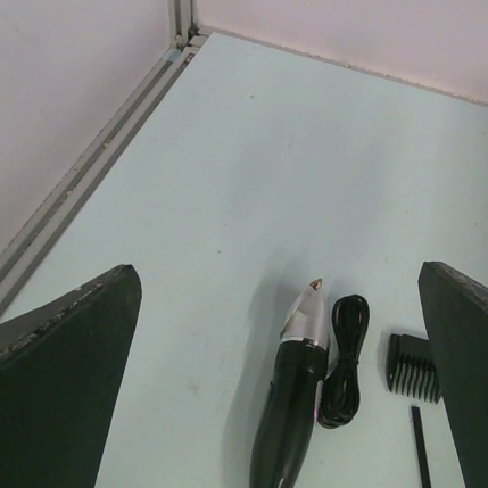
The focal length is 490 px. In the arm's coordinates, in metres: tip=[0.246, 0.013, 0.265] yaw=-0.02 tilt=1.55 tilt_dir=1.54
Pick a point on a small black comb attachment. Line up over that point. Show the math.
Small black comb attachment: at (412, 373)
Spot straight below the gripper: (248, 460)
Error right in the image: about 0.133 m
Error up in the image: about 0.071 m
Image right, in the arm's axes = (cos(yaw), sin(yaw)) = (cos(-0.02), sin(-0.02)) = (1.000, -0.020)
Image up, in the arm's axes = (-sin(yaw), cos(yaw)) = (0.020, 1.000)
Move = error right * image right + error up * image up = 0.133 * (1.000, -0.020) + 0.071 * (0.020, 1.000) = (0.134, 0.068) m
New position = tip + move = (0.246, 0.013) + (0.134, 0.068) = (0.380, 0.081) m
Length of the move = sqrt(0.134^2 + 0.068^2) = 0.150 m
Lined up before moving (within 0.02 m)? 0.150 >= 0.02, so no
